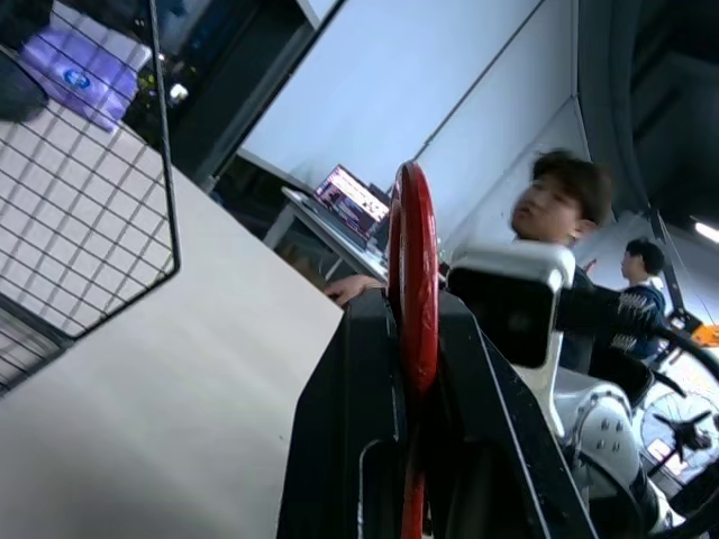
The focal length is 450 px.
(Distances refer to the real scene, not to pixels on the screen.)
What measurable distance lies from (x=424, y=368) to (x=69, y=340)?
0.253 metres

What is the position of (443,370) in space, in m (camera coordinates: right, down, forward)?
(0.012, 0.015, 0.064)

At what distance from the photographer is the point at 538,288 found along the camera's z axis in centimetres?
16.0

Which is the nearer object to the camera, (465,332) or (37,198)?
(465,332)

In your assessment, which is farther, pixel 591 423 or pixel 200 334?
pixel 200 334

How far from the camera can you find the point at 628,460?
24.3cm

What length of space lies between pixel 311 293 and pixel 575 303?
0.502 m

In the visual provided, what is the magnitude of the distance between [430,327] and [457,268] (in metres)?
0.114

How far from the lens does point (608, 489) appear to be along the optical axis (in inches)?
8.93

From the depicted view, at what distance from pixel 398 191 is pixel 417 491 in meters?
0.050

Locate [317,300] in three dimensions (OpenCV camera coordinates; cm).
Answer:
(-6.1, 4.4, 63.1)

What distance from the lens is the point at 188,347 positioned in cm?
32.5

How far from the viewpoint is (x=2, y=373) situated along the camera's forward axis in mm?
209

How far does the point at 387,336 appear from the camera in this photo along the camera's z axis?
68 millimetres

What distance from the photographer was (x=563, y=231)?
1.131m

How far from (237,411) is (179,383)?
44 millimetres

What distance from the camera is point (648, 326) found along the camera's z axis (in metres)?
0.156

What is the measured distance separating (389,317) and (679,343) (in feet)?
0.492

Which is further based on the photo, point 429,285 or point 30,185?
point 30,185

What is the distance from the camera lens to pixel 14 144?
16.20 inches

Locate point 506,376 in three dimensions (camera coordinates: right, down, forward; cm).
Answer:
(2.2, 1.6, 6.6)

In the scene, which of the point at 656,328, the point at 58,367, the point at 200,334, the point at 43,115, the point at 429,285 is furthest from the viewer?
the point at 43,115

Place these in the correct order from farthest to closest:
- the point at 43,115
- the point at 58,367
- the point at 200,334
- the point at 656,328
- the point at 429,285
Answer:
the point at 43,115, the point at 200,334, the point at 58,367, the point at 656,328, the point at 429,285
